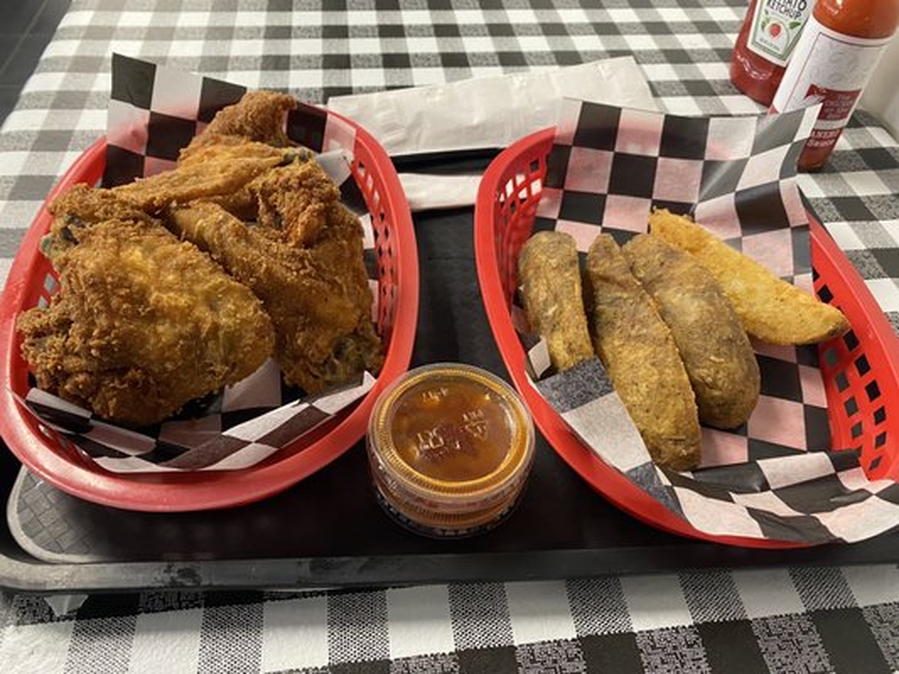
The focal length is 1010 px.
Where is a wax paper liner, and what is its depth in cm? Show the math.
Pixel: (262, 395)
Endpoints: (204, 78), (204, 469)
Apparent span = 469 - 78 = 391 px
Physical span ≈ 16.6 cm
Depth = focal length · physical span / apparent span = 1010 · 16.6 / 391 = 42.9 cm
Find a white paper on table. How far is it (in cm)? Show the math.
Pixel: (483, 117)
Endpoints: (378, 140), (645, 80)
Apparent span = √((645 - 378)² + (140 - 80)²) = 274 px
Physical span ≈ 15.3 cm
Depth = focal length · physical span / apparent span = 1010 · 15.3 / 274 = 56.4 cm
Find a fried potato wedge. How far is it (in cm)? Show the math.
Pixel: (641, 358)
Endpoints: (594, 240), (687, 469)
Apparent span = √((687 - 594)² + (469 - 240)²) = 247 px
Physical span ≈ 10.3 cm
Depth = focal length · physical span / apparent span = 1010 · 10.3 / 247 = 42.1 cm
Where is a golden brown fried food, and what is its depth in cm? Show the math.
Pixel: (140, 326)
Endpoints: (19, 322), (272, 329)
Apparent span = √((272 - 19)² + (329 - 322)²) = 253 px
Physical span ≈ 9.6 cm
Depth = focal length · physical span / apparent span = 1010 · 9.6 / 253 = 38.3 cm
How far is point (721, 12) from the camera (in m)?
0.745
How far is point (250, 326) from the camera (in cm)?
38.4
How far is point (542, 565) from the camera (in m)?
0.378
